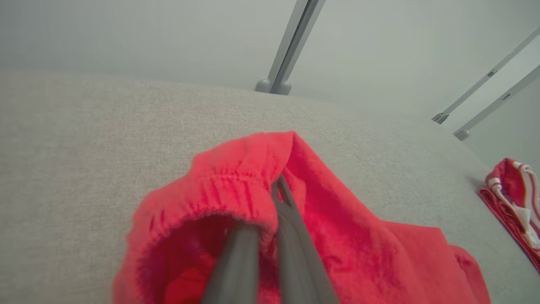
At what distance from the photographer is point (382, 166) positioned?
264mm

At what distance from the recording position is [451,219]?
9.52 inches

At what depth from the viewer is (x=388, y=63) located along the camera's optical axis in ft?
2.255

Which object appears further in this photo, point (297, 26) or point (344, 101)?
point (344, 101)

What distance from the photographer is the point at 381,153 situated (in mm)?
285

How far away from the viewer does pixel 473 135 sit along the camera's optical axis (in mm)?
941

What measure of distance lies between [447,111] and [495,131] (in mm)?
227

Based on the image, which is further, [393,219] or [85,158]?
[393,219]

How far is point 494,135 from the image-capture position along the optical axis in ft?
2.860

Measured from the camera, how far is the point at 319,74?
64.6 cm

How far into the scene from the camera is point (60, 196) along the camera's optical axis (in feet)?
0.400

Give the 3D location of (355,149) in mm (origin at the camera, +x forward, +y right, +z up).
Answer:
(270, 112, 16)

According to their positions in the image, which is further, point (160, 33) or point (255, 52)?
point (255, 52)

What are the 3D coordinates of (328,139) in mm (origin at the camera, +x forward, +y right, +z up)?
(264, 74, 29)

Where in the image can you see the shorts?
(337, 228)

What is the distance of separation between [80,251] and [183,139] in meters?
0.106

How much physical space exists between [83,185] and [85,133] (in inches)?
2.01

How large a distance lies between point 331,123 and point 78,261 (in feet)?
0.959
